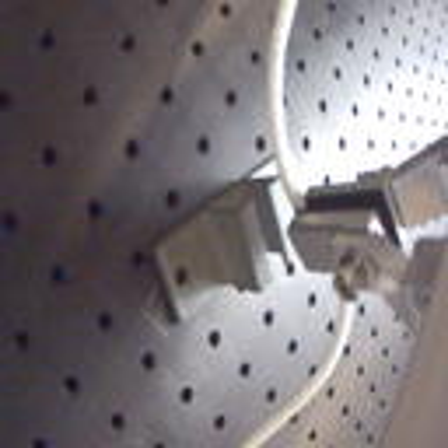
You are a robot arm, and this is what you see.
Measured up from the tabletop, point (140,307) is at 0mm.
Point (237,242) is 22mm above the tabletop.
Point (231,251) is 16mm above the tabletop.
